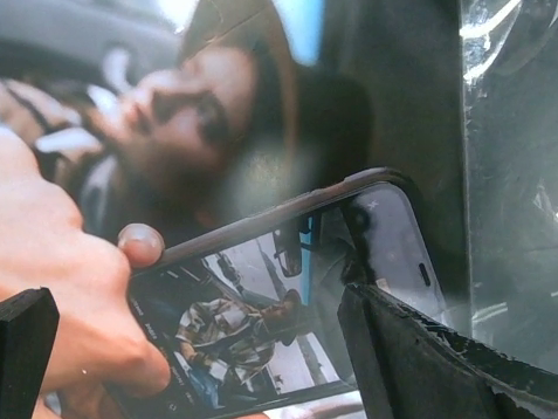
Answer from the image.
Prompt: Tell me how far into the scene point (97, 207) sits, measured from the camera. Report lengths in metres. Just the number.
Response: 0.172

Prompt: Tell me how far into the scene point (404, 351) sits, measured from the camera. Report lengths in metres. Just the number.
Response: 0.114

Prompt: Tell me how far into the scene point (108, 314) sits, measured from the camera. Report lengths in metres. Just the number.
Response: 0.188

